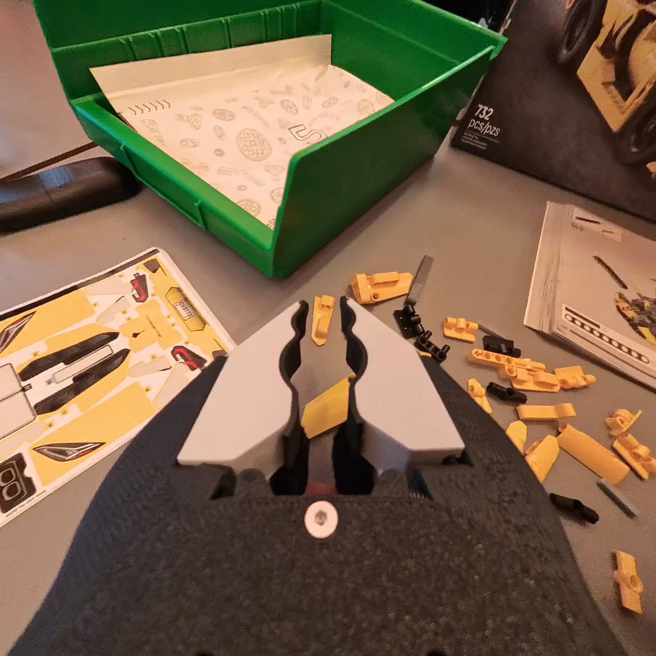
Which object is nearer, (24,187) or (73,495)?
(73,495)

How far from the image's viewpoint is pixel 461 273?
0.24m

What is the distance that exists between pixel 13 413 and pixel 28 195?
6.21 inches

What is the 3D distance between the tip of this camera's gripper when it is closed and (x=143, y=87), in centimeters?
23.9

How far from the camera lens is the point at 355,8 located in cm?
28.9

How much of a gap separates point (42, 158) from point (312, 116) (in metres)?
0.25

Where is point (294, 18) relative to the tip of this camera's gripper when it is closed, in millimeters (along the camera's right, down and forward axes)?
(-36, -309, 135)

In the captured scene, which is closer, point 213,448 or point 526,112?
point 213,448

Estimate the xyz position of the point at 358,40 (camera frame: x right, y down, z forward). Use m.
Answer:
(0.034, -0.317, 0.303)

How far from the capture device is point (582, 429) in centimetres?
18.8

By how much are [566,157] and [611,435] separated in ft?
0.97

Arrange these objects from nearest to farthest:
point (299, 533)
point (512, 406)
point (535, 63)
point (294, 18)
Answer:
point (299, 533) → point (512, 406) → point (535, 63) → point (294, 18)

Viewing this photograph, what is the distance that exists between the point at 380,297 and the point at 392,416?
143 mm

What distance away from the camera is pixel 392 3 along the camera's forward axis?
27.0 centimetres

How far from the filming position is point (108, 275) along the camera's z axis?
0.20 meters

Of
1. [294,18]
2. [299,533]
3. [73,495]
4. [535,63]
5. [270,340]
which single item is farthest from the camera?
[294,18]

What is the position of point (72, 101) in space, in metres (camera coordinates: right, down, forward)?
(-0.185, -0.164, 0.199)

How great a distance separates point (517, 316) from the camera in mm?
228

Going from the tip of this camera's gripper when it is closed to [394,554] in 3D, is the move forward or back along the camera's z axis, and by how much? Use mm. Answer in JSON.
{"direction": "back", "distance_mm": 107}

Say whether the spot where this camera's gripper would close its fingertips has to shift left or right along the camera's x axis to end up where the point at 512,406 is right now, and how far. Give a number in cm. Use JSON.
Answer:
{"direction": "right", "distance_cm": 12.6}

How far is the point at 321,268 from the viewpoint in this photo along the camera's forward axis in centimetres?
22.5

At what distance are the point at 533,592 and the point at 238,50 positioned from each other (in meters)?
0.39

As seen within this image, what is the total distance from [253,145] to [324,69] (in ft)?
0.54

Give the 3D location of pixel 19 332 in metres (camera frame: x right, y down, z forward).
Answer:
(-0.189, 0.003, 0.168)

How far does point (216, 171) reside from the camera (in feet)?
0.74

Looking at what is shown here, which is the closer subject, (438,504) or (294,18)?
(438,504)

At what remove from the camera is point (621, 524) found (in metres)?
0.16
